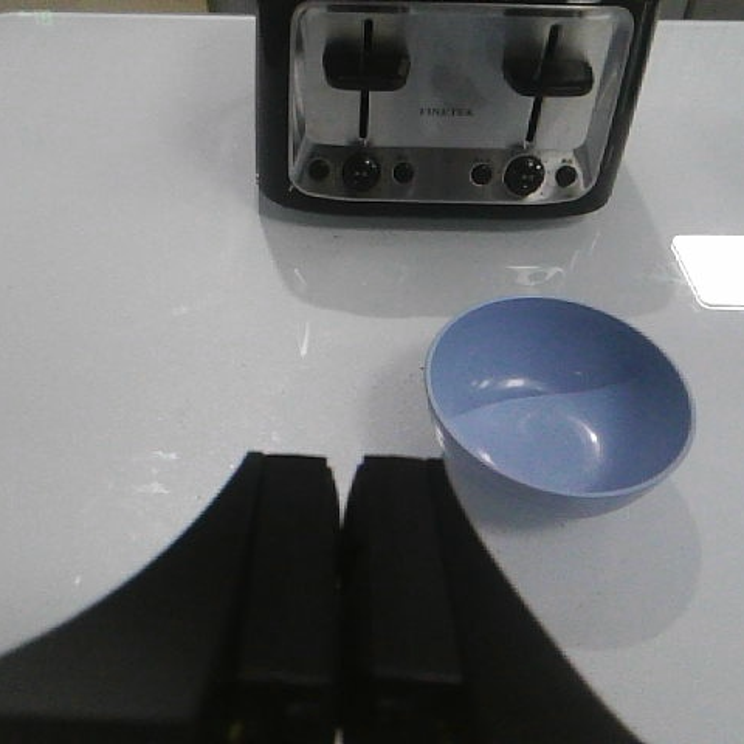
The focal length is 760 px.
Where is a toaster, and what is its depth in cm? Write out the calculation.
Pixel: (400, 107)
Opposite edges: (256, 108), (633, 108)
Size in pixels = 633 - 256 = 377 px
Actual size ≈ 25.2 cm
Distance = focal length · actual size / size in pixels = 760 · 25.2 / 377 = 50.8 cm
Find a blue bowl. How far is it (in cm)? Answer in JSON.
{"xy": [555, 399], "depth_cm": 44.5}
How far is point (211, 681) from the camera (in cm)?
6.5
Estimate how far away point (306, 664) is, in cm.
7.3
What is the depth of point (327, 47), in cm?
47.8
